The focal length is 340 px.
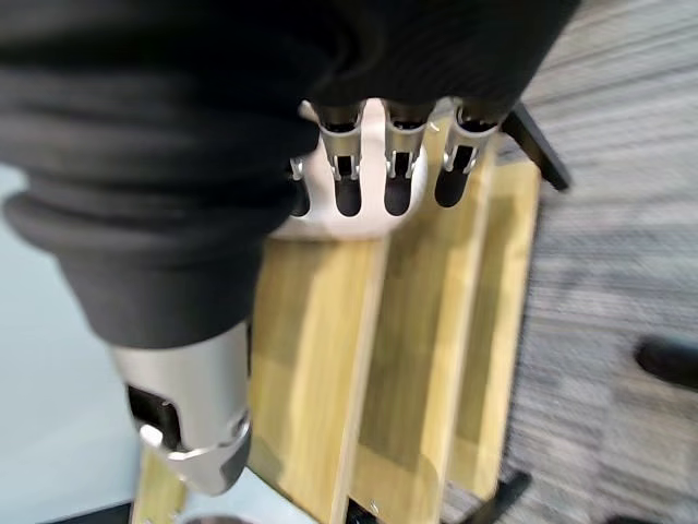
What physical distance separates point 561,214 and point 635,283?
0.15 meters

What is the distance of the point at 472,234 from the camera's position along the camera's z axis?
407mm

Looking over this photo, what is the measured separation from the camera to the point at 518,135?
44.5 cm

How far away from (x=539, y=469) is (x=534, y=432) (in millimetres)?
57

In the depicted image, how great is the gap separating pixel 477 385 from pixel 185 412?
0.56m

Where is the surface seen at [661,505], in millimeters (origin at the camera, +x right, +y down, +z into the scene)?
(446, 307, 451)

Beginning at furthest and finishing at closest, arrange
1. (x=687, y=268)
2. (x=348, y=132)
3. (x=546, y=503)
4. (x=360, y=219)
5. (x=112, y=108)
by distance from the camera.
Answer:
(x=546, y=503) → (x=687, y=268) → (x=360, y=219) → (x=348, y=132) → (x=112, y=108)

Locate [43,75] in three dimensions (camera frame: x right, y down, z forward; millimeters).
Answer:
(-33, -23, 37)

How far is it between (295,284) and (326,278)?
0.05m

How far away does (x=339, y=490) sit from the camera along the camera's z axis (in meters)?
0.28

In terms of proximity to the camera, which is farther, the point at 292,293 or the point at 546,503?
the point at 546,503

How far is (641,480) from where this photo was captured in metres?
0.47

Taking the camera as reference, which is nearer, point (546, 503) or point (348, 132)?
point (348, 132)

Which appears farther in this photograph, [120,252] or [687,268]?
[687,268]

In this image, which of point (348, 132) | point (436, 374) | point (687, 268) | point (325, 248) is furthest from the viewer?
point (687, 268)

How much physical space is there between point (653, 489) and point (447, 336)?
1.246 ft

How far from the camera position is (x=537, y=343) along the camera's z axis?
22.94 inches

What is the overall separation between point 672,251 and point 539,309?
192mm

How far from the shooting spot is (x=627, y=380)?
0.50 m

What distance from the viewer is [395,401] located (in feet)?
1.45

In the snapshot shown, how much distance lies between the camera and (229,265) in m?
0.06

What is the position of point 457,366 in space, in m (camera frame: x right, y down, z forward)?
(0.145, 0.101, 0.400)

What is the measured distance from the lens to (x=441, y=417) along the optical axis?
40.1cm
